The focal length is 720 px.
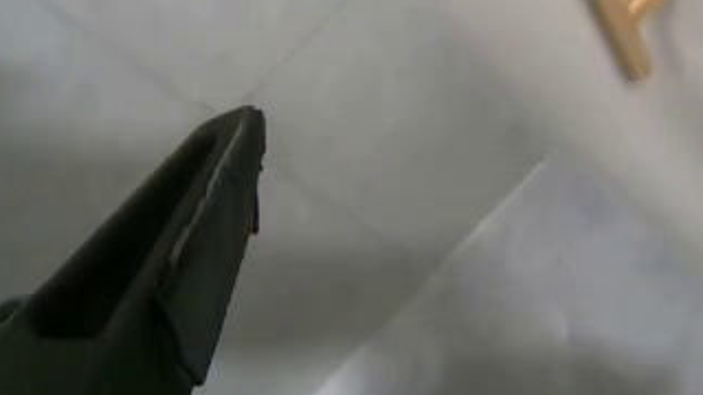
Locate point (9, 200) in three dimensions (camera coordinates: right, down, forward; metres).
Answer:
(-0.270, 0.001, 0.638)

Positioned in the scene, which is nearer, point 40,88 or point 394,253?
point 40,88

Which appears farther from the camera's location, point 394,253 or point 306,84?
point 394,253

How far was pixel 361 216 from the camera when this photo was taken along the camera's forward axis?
81.6 cm

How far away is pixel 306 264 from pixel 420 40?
29.5 centimetres

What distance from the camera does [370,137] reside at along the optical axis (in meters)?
0.732

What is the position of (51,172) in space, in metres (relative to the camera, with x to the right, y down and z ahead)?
(-0.239, -0.022, 0.636)

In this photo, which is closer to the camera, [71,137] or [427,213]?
[71,137]

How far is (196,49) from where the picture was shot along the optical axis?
59.9 centimetres

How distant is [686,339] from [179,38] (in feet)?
1.911

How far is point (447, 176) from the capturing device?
81.5 cm

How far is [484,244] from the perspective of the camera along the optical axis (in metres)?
0.959

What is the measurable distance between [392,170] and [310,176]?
0.089 metres

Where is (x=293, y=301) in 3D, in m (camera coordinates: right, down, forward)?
(-0.062, 0.120, 0.865)

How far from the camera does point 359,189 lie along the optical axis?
783 millimetres

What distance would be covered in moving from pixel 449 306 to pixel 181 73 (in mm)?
520

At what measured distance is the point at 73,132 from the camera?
620 mm

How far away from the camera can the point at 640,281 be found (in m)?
0.781

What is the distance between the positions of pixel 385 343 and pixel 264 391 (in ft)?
0.559

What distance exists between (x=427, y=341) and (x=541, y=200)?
0.814ft

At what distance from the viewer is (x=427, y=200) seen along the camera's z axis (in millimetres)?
832
